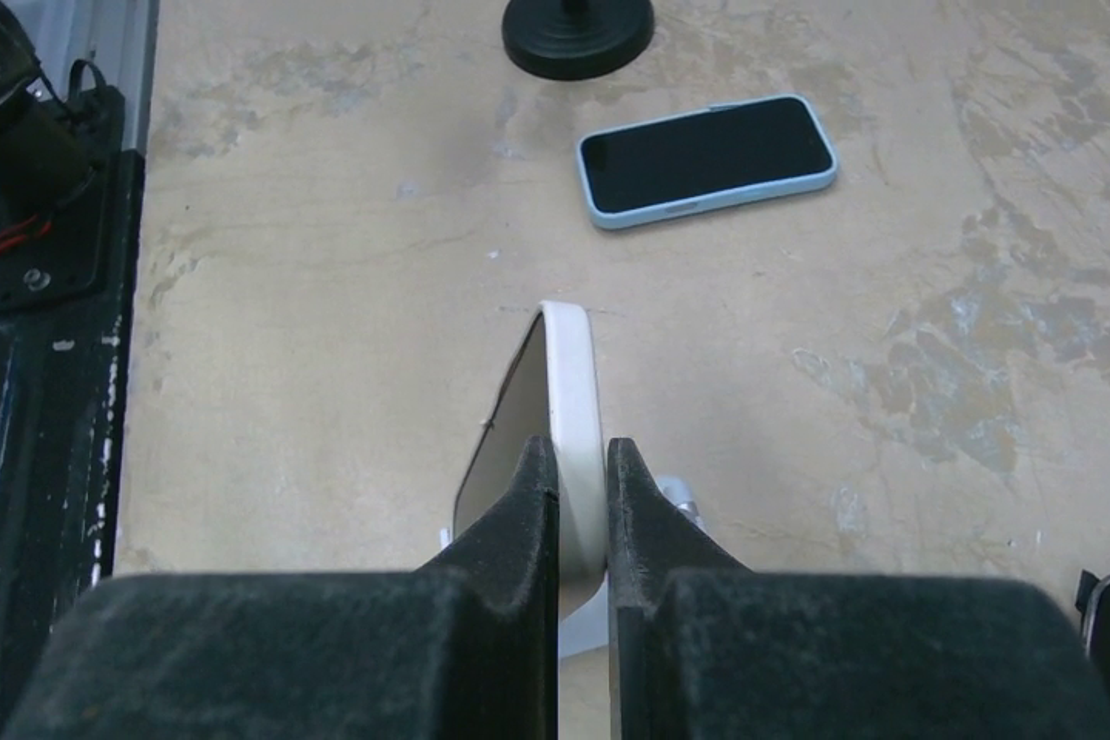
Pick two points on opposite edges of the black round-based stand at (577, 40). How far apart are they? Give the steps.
Real size ≈ 10.5 cm
Opposite edges: (503, 40), (649, 40)
Apparent size = 649 − 503 = 146 px
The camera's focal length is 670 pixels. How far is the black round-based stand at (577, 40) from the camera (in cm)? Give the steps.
Depth = focal length × real size / apparent size = 670 × 10.5 / 146 = 48.2 cm
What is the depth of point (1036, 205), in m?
0.382
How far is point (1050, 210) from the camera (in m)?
0.379
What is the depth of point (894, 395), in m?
0.337
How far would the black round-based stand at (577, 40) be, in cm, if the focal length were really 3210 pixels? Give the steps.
Depth = focal length × real size / apparent size = 3210 × 10.5 / 146 = 230.9 cm
